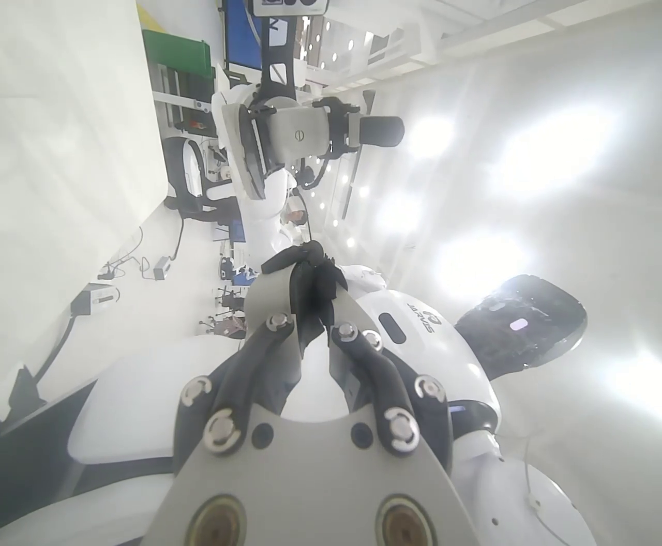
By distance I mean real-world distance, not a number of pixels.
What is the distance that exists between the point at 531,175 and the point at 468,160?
3.279 feet

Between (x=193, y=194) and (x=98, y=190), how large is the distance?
7.319 ft

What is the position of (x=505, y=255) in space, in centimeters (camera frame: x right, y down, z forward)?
(300.3, -25.7, 370.5)

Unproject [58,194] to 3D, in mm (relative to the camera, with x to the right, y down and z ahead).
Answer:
(-334, -98, 297)

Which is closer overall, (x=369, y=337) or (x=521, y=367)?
(x=369, y=337)

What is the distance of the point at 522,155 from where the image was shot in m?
3.52

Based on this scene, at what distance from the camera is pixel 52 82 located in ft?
0.95

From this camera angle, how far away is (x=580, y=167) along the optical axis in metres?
3.06

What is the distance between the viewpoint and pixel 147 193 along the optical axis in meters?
0.54

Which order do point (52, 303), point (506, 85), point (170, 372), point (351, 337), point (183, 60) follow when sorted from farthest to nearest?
point (506, 85)
point (183, 60)
point (170, 372)
point (52, 303)
point (351, 337)

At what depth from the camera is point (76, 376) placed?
1253 mm

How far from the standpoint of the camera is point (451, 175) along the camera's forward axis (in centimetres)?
435.9

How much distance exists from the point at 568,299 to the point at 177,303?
10.322 ft

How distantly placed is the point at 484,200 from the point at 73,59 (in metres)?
4.88

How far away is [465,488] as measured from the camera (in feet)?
0.97

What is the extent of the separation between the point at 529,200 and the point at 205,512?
4.80 meters

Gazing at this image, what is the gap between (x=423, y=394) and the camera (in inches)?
2.78

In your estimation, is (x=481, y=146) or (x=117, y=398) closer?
(x=117, y=398)

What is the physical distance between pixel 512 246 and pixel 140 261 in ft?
15.92

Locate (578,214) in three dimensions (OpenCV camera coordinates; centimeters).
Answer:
(345.9, -74.8, 306.5)

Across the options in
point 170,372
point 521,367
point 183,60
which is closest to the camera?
point 170,372

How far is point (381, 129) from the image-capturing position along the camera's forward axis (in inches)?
8.08

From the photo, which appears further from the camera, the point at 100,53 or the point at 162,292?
the point at 162,292
